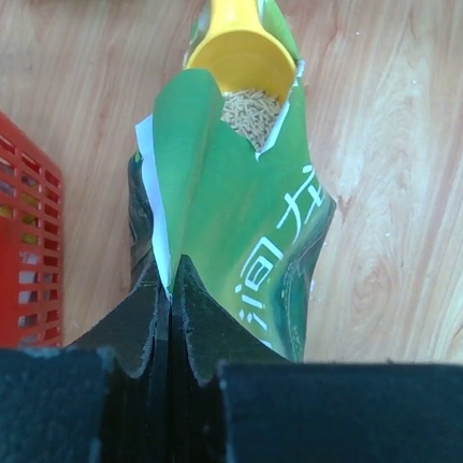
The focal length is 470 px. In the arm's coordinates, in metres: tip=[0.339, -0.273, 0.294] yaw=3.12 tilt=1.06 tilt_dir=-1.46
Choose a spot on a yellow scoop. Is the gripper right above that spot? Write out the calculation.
Yellow scoop: at (247, 60)
Spot straight below the gripper: (239, 277)
Error right in the image ≈ 0.022 m
Error up in the image ≈ 0.097 m
Image right, in the arm's axes = (cos(yaw), sin(yaw)) = (cos(3.12), sin(3.12)) = (-1.000, 0.022)
Image up, in the arm's axes = (-sin(yaw), cos(yaw)) = (-0.022, -1.000)
Move = error right · image right + error up · image up = 0.022 · (-1.000, 0.022) + 0.097 · (-0.022, -1.000) = (-0.024, -0.097) m
Goal = tip + move = (0.339, -0.273) + (-0.024, -0.097) = (0.315, -0.370) m
Length of the move = √((-0.024)² + (-0.097)²) = 0.100 m
Lined up (within 0.02 m)? 0.100 ≥ 0.02, so no
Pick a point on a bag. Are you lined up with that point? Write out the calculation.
Bag: at (231, 204)
Spot straight below the gripper: (239, 277)
Error right in the image ≈ 0.016 m
Error up in the image ≈ 0.023 m
Image right, in the arm's axes = (cos(yaw), sin(yaw)) = (cos(3.12), sin(3.12)) = (-1.000, 0.022)
Image up, in the arm's axes = (-sin(yaw), cos(yaw)) = (-0.022, -1.000)
Move = error right · image right + error up · image up = 0.016 · (-1.000, 0.022) + 0.023 · (-0.022, -1.000) = (-0.017, -0.023) m
Goal = tip + move = (0.339, -0.273) + (-0.017, -0.023) = (0.322, -0.296) m
Length of the move = √((-0.017)² + (-0.023)²) = 0.029 m
Lined up (within 0.02 m)? 0.029 ≥ 0.02, so no
